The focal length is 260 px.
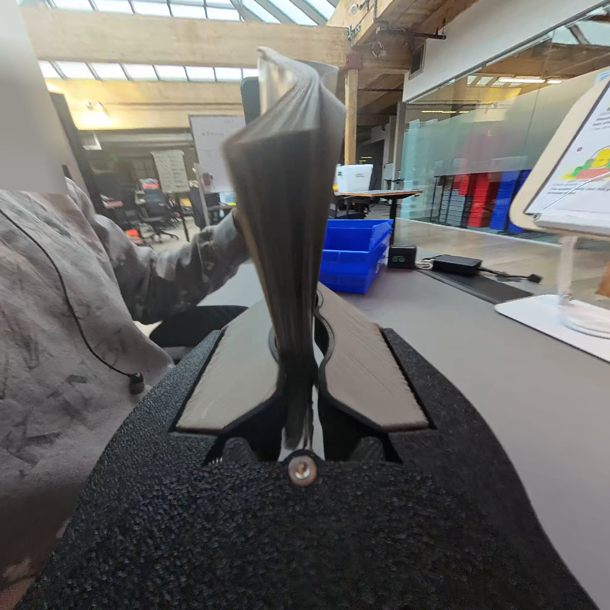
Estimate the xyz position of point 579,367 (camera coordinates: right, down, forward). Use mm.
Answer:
(354, 82, 331)

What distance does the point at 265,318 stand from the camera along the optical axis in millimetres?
101

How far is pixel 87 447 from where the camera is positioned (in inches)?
7.35

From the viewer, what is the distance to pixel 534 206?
43.2 centimetres

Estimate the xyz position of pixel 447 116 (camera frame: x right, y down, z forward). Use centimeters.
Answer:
(256.6, -339.2, 464.7)

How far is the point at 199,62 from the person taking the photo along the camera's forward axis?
4.28 meters

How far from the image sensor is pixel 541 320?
435mm

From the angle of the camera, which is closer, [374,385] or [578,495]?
[374,385]

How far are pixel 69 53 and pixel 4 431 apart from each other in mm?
6303

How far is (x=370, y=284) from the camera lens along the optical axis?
2.004 feet

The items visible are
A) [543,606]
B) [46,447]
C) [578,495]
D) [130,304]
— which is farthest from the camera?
[130,304]

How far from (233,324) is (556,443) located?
32.6cm

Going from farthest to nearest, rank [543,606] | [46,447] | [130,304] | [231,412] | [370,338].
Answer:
[130,304]
[46,447]
[370,338]
[231,412]
[543,606]

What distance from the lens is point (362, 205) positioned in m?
3.86

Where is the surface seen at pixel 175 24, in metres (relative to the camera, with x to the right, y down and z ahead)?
(-2.030, -4.375, 4.018)

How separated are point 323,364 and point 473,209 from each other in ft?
18.70

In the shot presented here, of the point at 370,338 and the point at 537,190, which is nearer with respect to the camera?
the point at 370,338

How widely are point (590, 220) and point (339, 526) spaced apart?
50.8 centimetres

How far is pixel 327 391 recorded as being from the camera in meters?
0.07

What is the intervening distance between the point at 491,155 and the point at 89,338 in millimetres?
5406

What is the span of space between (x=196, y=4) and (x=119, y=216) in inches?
166.15

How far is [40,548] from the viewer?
15.5cm

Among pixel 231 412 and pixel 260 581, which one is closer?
pixel 260 581
